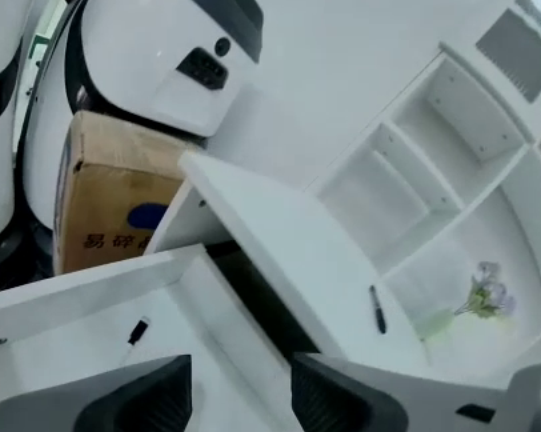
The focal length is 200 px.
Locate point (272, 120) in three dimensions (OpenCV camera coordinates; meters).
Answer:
(0.015, -0.401, 0.839)

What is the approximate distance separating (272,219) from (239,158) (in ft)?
2.424

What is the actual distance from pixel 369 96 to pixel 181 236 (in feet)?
2.655

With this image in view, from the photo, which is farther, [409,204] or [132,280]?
[409,204]

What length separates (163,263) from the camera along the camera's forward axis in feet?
0.734

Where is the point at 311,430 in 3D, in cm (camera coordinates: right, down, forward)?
(2.2, 8.9, 5.6)

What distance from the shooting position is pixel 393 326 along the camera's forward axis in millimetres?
323

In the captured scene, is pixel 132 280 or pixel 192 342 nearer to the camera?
pixel 132 280

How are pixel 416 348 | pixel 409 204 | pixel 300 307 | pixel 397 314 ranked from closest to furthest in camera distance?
pixel 300 307 → pixel 416 348 → pixel 397 314 → pixel 409 204

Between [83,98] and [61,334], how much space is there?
0.511m

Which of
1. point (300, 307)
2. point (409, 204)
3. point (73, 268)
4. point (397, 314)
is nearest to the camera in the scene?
point (300, 307)

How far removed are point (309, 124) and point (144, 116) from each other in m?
0.577

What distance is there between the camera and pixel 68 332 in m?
0.131

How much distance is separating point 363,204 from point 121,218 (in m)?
0.689

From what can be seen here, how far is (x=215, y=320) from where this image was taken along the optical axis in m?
0.268

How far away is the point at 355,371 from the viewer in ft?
0.186

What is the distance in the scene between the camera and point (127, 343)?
17.4cm

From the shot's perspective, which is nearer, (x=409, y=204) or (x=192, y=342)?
(x=192, y=342)

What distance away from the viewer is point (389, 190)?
0.652 m

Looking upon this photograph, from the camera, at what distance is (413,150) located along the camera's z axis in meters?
0.412

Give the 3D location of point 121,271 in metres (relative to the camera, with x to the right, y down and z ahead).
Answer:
(-0.155, 0.053, 0.171)

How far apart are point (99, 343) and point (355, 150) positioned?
596 mm

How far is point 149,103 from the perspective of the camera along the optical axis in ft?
1.474
